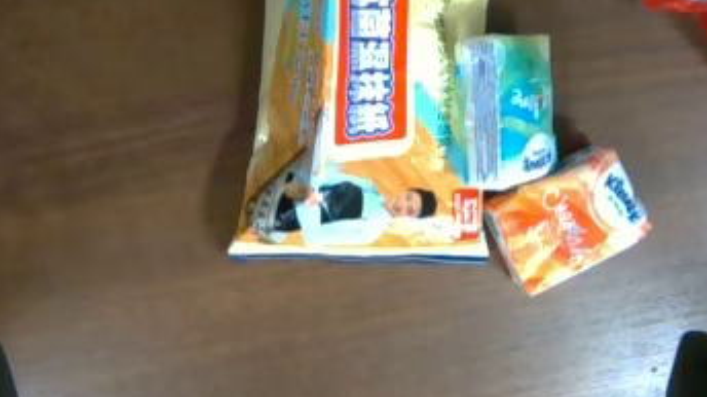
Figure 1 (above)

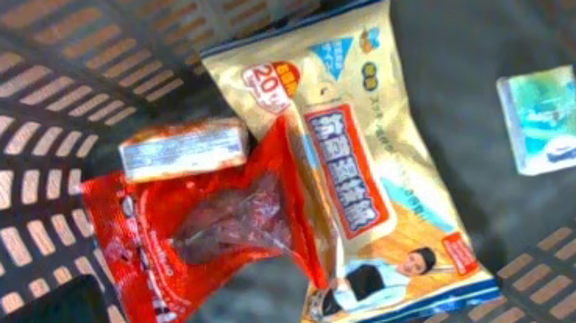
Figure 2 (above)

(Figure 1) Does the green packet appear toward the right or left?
right
